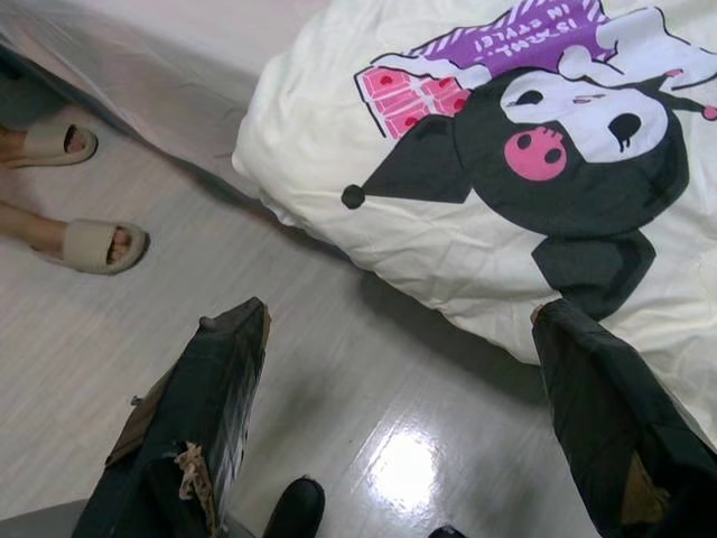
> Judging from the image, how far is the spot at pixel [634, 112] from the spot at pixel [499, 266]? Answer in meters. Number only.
0.135
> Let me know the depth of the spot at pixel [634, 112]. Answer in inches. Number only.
11.9
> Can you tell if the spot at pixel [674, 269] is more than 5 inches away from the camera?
Yes.
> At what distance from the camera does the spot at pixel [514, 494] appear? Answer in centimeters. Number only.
64.7
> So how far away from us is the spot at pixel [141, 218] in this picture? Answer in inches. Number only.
39.9
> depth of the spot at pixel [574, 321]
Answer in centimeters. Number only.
9.3
